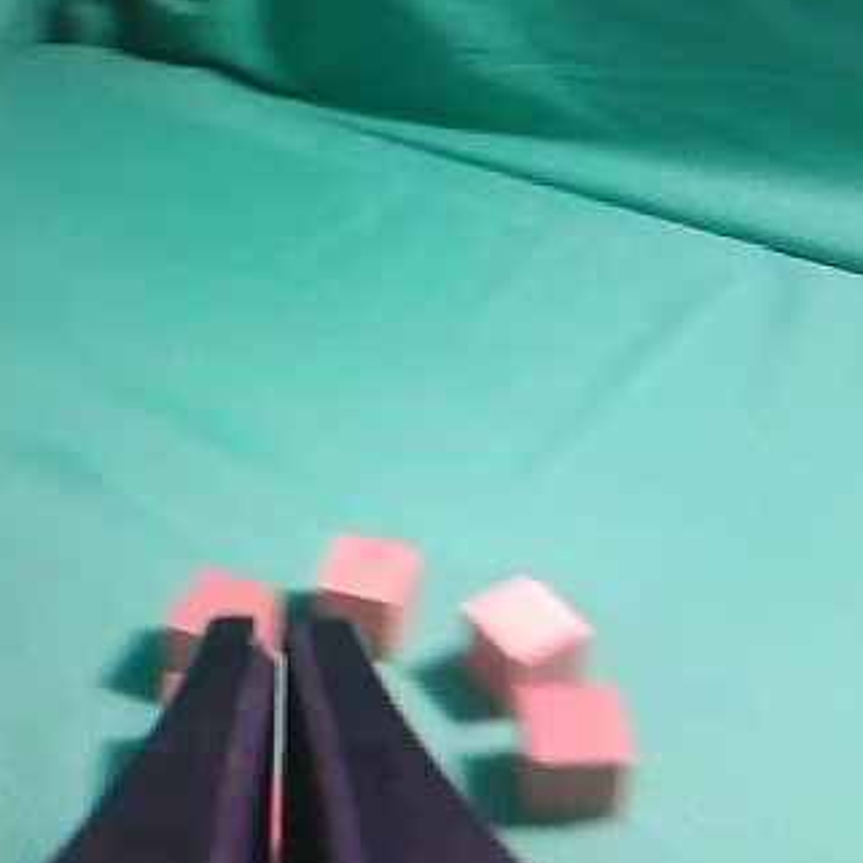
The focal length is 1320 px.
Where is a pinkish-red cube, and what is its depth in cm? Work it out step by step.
Location: (576, 754)
Edges: (573, 683), (578, 814)
Size in pixels = sqrt((578 - 573)**2 + (814 - 683)**2) = 131 px
Actual size ~ 4.0 cm
Distance from the camera = focal length * actual size / size in pixels = 1320 * 4.0 / 131 = 40.3 cm
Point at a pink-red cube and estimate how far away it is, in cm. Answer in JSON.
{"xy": [216, 592], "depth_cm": 48.7}
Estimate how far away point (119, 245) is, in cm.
74.2
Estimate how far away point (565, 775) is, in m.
0.410
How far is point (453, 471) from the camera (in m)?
0.558
